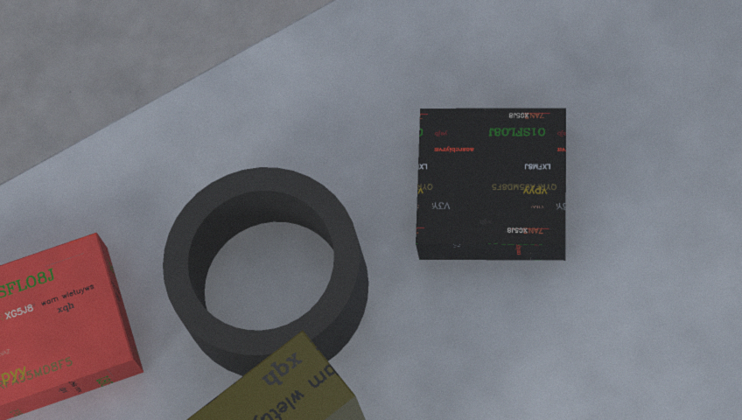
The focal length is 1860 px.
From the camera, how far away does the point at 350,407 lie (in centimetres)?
80.6

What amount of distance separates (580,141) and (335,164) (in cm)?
13.5

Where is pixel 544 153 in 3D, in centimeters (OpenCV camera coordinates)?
(9.2, -3.0, 98.6)

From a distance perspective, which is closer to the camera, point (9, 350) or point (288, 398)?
point (288, 398)

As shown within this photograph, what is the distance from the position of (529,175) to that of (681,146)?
90 millimetres

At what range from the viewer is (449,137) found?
995 millimetres

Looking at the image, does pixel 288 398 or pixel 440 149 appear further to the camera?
pixel 440 149

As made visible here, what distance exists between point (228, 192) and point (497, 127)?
0.483 ft

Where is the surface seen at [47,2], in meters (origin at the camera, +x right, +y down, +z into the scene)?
(-0.372, -0.239, 2.146)

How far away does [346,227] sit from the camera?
961 millimetres

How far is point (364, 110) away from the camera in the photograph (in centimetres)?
103.5

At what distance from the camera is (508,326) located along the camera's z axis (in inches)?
38.72

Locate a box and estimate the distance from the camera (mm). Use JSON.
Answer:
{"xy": [492, 184], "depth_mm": 983}

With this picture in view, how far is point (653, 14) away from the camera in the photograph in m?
1.038

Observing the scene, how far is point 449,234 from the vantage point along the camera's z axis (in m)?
0.975

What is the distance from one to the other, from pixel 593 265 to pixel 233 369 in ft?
0.652

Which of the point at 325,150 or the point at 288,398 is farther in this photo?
the point at 325,150

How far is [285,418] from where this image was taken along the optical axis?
796 millimetres
